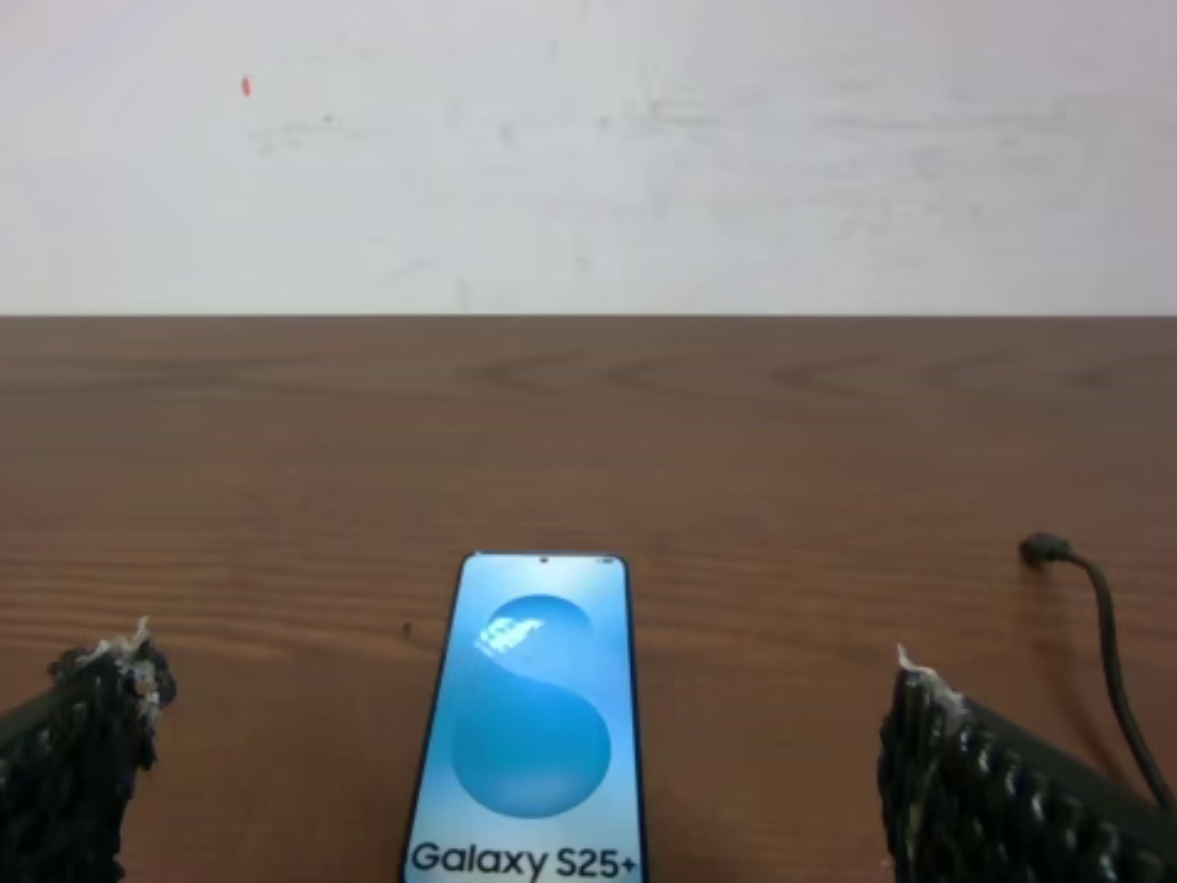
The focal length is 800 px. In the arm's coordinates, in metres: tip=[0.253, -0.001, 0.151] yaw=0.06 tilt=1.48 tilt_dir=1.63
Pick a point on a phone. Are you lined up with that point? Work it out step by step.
Phone: at (525, 813)
Going straight down, the gripper lands: below the picture
Offset right in the picture ≈ -0.001 m
Offset up in the picture ≈ 0.094 m
Picture right, in the arm's axes = (cos(yaw), sin(yaw)) = (cos(0.06), sin(0.06)) = (0.998, 0.060)
Picture up, in the arm's axes = (-sin(yaw), cos(yaw)) = (-0.060, 0.998)
Move = offset right · picture right + offset up · picture up = -0.001 · (0.998, 0.060) + 0.094 · (-0.060, 0.998) = (-0.007, 0.094) m
New position = tip + move = (0.253, -0.001) + (-0.007, 0.094) = (0.246, 0.093) m
Length of the move = √((-0.007)² + 0.094²) = 0.094 m
Lined up (within 0.02 m)? 0.094 ≥ 0.02, so no
